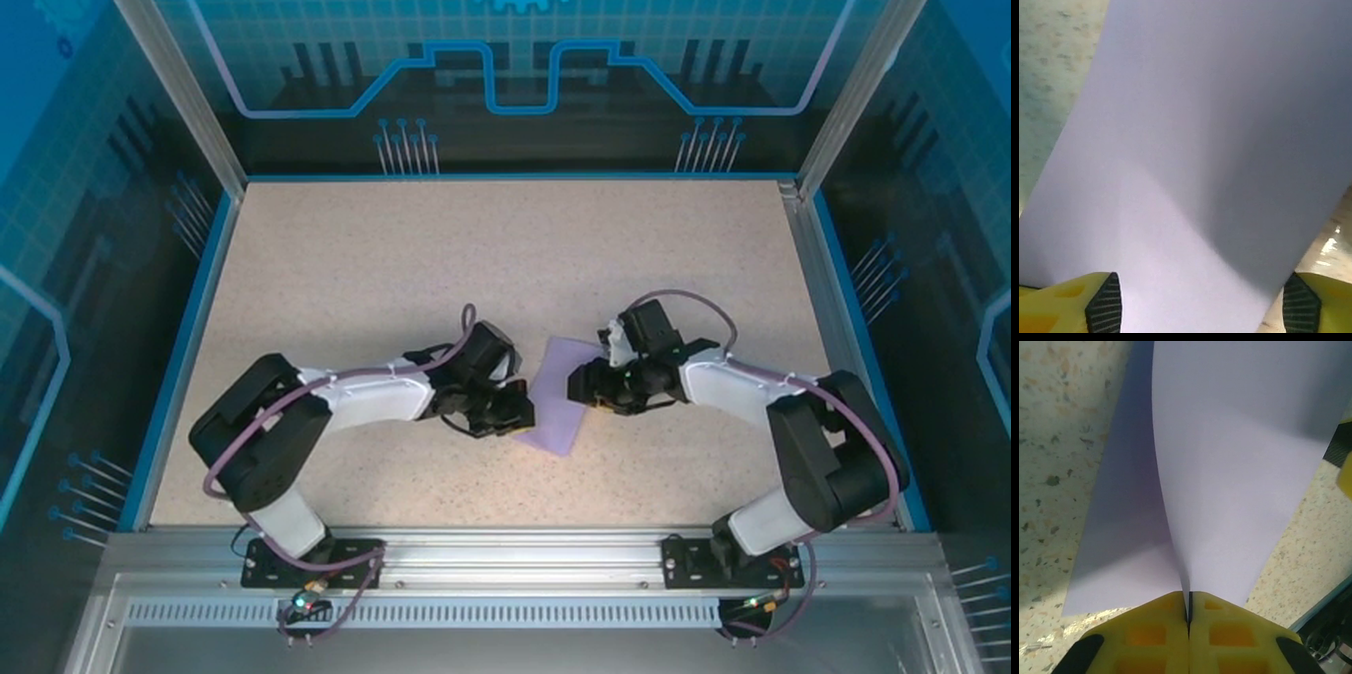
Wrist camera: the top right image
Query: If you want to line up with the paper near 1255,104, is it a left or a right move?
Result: right
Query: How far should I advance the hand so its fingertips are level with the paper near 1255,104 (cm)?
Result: about 3.4 centimetres
